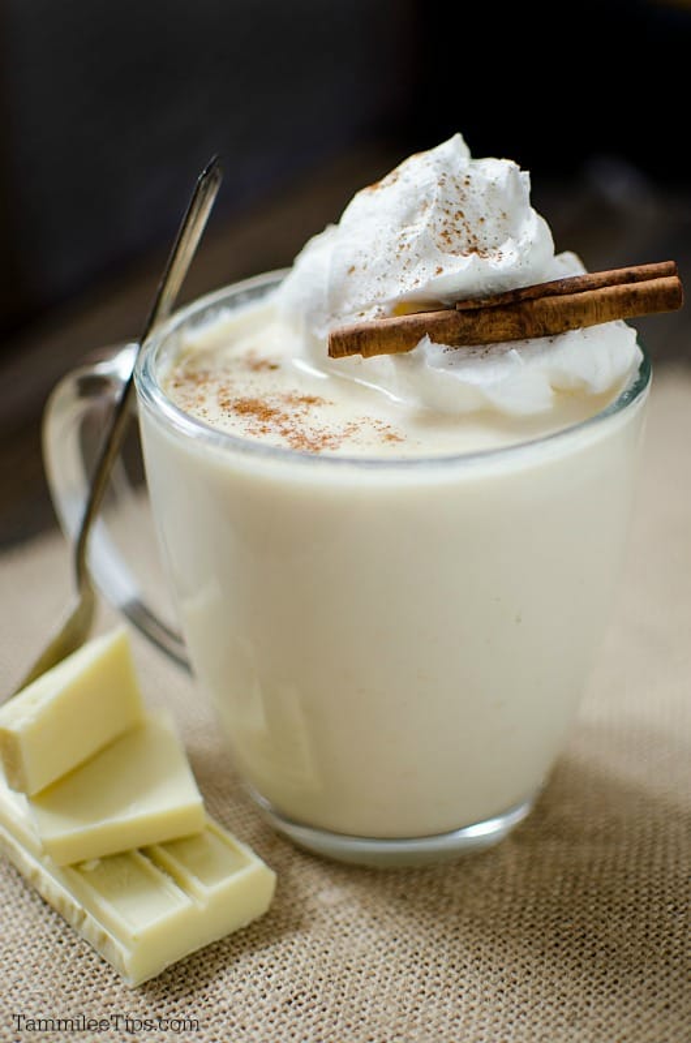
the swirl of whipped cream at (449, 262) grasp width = 5.7 cm.
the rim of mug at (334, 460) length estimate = 8.4 cm.
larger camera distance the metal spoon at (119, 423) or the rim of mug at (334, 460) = The metal spoon.
